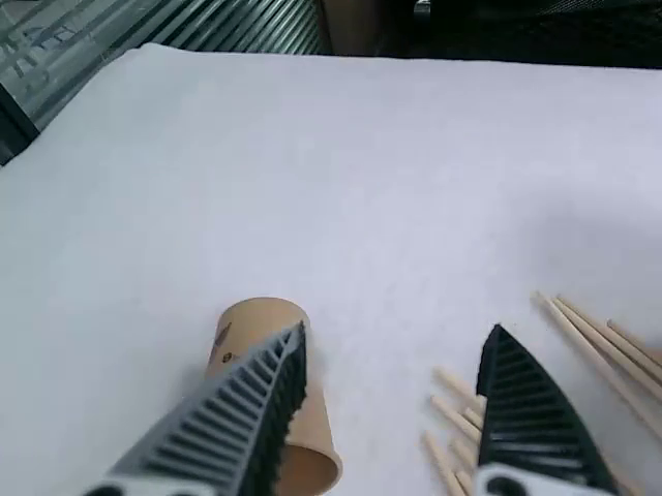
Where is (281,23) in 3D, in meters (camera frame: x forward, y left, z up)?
(0.946, 0.101, 0.456)

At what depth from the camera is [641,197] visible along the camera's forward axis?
32.0cm

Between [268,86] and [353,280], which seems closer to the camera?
[353,280]

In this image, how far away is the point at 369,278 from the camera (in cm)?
31.5

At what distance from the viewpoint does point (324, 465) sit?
0.759ft

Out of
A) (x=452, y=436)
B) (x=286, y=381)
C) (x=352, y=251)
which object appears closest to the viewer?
(x=286, y=381)

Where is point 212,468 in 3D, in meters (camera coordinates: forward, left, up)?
(0.082, 0.021, -0.038)

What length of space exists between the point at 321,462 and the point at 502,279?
15.7 centimetres

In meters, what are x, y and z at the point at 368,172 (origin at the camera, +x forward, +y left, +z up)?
(0.381, -0.030, 0.063)

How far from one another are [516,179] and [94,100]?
45.2cm

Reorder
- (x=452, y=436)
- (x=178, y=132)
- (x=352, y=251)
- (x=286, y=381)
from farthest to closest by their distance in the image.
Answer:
(x=178, y=132) > (x=352, y=251) > (x=452, y=436) > (x=286, y=381)

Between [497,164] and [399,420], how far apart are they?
0.212 metres

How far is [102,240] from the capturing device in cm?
38.1

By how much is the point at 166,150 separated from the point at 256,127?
0.088 metres

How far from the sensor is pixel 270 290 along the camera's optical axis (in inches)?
12.68

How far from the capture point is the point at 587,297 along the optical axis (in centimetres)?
28.0

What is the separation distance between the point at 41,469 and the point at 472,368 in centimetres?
25.5

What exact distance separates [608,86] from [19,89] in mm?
611

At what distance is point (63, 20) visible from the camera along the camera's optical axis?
0.569 m

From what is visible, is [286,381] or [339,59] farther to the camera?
[339,59]

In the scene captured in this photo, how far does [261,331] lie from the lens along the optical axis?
0.786 feet

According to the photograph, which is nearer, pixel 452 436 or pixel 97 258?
pixel 452 436

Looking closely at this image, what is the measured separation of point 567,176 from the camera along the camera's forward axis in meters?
0.342
